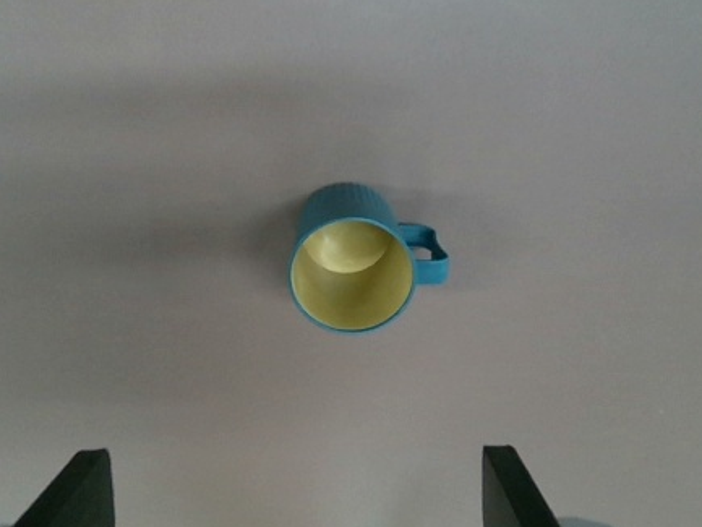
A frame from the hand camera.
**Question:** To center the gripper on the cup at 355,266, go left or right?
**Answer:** right

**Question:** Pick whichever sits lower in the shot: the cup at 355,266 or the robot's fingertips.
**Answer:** the robot's fingertips

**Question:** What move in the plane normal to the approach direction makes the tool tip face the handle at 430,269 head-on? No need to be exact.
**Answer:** 0.07 meters right / 0.00 meters up

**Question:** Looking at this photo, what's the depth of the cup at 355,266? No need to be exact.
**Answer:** 0.50 meters

